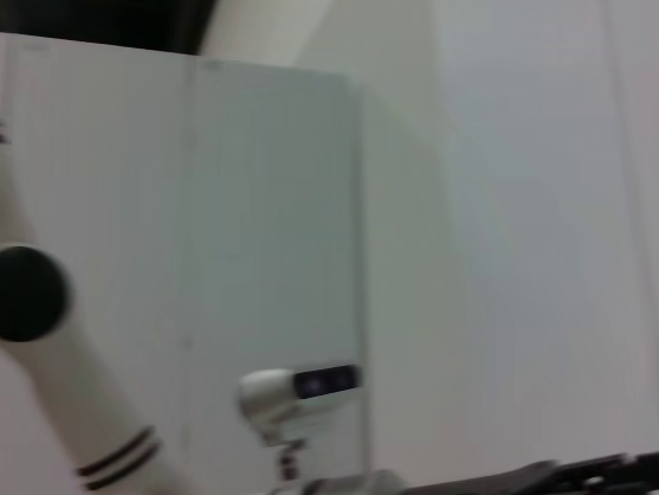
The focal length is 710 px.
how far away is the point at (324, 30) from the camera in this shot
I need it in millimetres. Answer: 1487 millimetres.
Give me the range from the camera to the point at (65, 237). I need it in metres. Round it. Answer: It's 1.19 metres away.
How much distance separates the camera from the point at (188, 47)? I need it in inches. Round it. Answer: Around 101 inches.
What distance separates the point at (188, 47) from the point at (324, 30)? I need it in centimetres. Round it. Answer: That's roughly 122 centimetres.
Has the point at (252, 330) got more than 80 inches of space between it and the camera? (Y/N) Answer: N
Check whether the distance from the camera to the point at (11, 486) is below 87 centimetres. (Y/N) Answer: N
